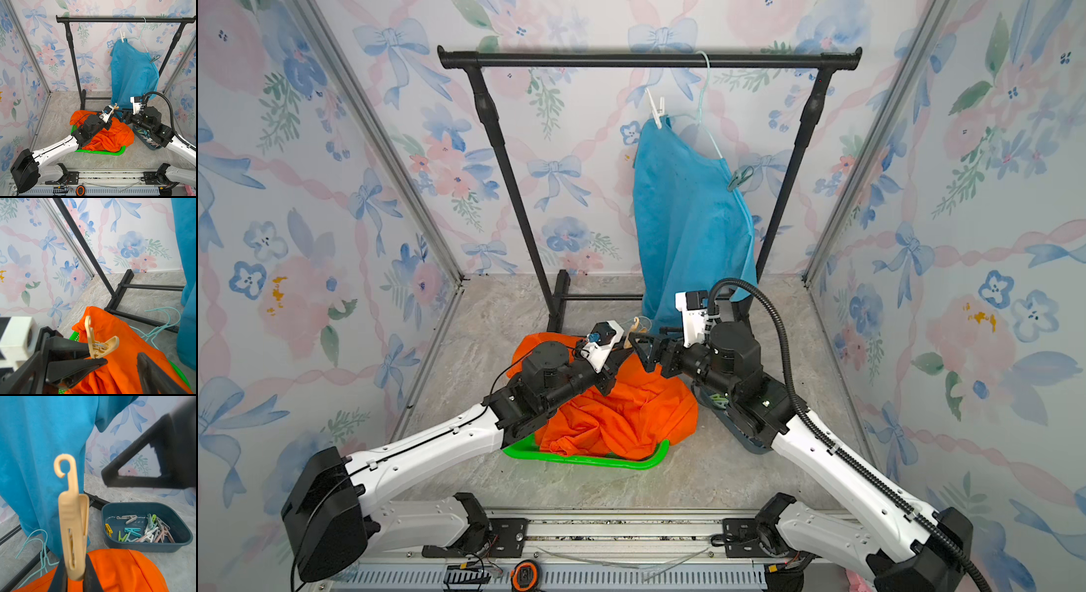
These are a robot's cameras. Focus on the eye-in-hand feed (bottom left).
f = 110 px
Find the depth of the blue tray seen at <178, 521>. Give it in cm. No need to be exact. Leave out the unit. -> 42
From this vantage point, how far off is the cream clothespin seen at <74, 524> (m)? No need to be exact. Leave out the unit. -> 0.07
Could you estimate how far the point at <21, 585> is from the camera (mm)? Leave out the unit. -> 269
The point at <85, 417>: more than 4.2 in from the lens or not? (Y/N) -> Y
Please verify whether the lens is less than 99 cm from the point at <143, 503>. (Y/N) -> Y
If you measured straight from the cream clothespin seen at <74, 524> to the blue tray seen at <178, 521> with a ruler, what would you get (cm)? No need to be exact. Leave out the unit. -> 45
